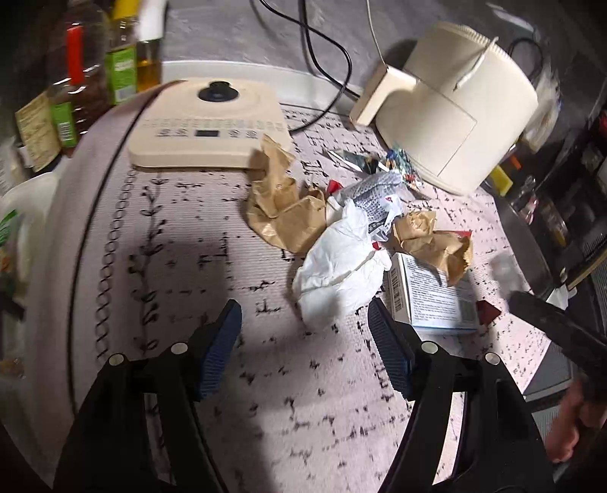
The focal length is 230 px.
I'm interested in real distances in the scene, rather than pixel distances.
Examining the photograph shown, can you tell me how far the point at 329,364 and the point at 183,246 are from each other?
134 mm

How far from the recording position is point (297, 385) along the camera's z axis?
12.8 centimetres

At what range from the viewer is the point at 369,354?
0.153m

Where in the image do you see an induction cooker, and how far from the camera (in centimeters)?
(213, 120), 21.3 centimeters

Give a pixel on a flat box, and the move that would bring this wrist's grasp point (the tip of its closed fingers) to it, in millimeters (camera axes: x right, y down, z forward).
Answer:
(433, 294), offset (108, 8, 38)

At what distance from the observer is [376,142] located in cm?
34.8

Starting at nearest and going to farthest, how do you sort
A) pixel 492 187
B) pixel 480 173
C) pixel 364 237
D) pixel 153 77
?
pixel 364 237, pixel 153 77, pixel 480 173, pixel 492 187

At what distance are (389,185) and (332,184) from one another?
0.063m

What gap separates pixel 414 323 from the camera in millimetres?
147

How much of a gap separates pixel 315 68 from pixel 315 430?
495 millimetres

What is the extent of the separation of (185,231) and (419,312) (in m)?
0.189

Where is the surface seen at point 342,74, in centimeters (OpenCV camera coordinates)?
(7.4, -32.3, 35.6)

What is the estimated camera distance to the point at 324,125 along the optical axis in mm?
332

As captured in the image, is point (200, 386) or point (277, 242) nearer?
point (200, 386)

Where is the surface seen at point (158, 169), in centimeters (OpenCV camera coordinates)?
(-14.3, -7.3, 19.1)

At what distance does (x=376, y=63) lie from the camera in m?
0.339

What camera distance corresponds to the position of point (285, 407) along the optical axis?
11.8 cm

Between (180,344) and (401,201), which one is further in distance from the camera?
(401,201)

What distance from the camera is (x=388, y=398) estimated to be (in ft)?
0.444
